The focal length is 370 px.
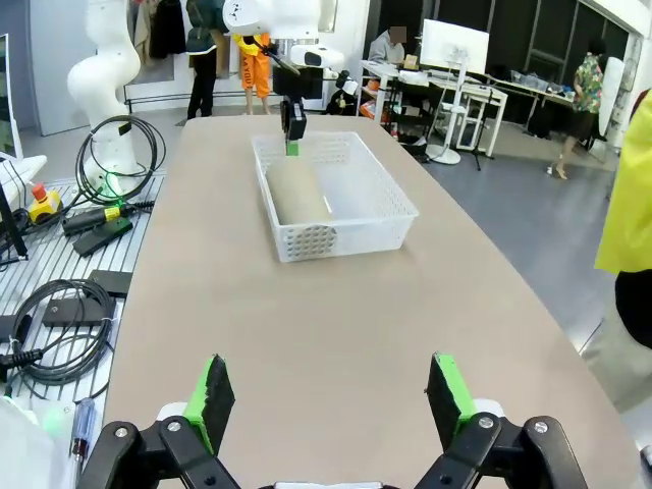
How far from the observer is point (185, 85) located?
3621mm

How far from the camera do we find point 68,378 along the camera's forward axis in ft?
1.536

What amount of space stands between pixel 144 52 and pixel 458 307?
410.4 centimetres

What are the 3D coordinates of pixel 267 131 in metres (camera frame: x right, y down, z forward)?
(-0.165, -0.339, 0.958)

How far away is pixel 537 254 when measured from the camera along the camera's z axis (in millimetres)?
2215

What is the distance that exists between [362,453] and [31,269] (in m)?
0.790

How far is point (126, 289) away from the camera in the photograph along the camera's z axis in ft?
2.041

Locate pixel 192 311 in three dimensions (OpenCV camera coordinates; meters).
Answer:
(-0.169, 0.068, 0.435)

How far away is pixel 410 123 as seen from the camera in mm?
2904

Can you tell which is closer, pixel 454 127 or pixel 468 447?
pixel 468 447

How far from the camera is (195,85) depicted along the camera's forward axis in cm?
318.0

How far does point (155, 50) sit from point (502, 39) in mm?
4293

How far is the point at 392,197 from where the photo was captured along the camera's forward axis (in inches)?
23.47

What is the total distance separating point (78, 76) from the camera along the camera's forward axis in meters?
0.635

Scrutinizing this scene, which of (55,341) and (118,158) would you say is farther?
(118,158)

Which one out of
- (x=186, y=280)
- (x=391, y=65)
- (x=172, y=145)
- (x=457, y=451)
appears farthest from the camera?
(x=391, y=65)

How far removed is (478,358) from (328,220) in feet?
0.899

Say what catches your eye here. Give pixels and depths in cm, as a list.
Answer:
- basket (376,203): 67.0 cm
- cup (295,193): 53.0 cm
